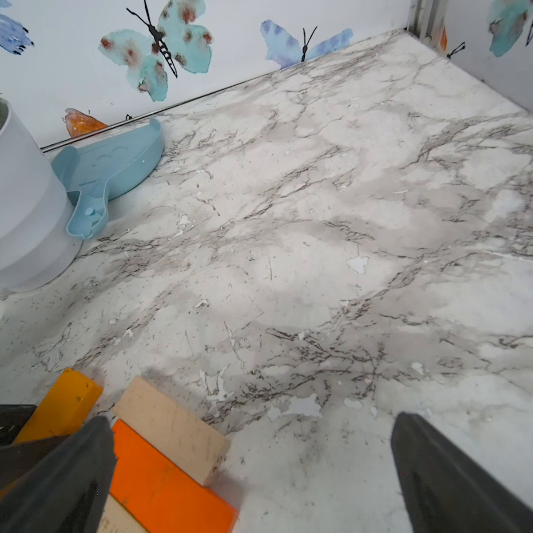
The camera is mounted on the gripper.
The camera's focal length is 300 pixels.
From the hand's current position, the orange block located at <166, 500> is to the left.
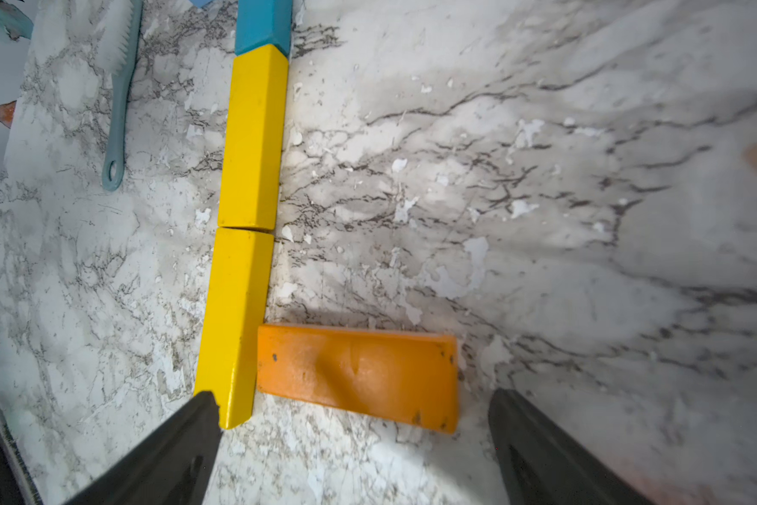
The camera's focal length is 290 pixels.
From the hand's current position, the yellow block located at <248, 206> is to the left.
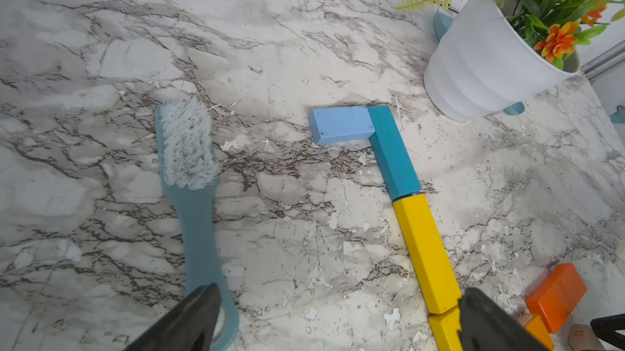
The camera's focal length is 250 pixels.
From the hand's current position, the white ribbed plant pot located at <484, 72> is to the right.
